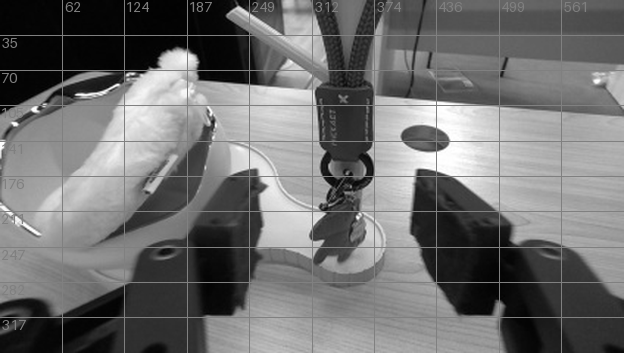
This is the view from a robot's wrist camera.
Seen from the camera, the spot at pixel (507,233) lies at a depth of 6.7 cm.
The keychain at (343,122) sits 14.4 cm from the camera.
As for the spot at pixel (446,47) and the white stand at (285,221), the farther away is the spot at pixel (446,47).
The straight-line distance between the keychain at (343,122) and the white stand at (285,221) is 12.3 cm.
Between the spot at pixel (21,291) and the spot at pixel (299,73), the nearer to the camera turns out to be the spot at pixel (21,291).
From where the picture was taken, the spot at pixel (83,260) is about 17.4 cm away.
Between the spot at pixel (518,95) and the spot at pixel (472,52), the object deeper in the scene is the spot at pixel (518,95).
